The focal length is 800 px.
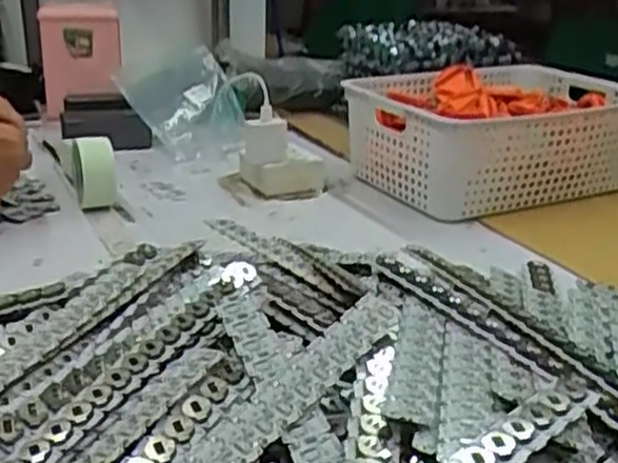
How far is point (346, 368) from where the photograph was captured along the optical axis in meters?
0.503

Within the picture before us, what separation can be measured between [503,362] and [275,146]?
0.561 metres

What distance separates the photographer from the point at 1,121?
0.844 metres

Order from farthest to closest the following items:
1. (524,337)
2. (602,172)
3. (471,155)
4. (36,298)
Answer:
(602,172) → (471,155) → (36,298) → (524,337)

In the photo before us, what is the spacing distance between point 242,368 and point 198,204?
50.5cm

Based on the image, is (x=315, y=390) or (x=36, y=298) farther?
(x=36, y=298)

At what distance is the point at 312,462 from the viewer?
44.7 cm

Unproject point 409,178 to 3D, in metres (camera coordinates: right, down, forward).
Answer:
(0.118, -0.063, 0.946)

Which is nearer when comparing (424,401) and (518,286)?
(424,401)

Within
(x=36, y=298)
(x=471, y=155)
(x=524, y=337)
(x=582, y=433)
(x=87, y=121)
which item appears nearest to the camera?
(x=582, y=433)

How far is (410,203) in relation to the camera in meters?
0.971

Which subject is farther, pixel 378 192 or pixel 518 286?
pixel 378 192

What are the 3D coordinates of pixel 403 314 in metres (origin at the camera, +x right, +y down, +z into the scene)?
(0.067, 0.058, 0.564)

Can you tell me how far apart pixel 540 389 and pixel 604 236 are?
54.5 cm

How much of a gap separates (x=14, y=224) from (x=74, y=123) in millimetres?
312

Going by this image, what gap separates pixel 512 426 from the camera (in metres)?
0.431

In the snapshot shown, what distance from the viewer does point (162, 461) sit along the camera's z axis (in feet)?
1.440

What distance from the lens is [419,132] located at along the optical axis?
2.945 feet

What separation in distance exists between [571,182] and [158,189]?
1.671ft

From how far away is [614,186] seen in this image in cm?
102.4

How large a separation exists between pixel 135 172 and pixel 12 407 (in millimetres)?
603

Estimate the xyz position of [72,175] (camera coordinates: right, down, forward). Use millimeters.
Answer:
(-306, -73, 1018)

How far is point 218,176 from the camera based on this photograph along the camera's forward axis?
1082mm
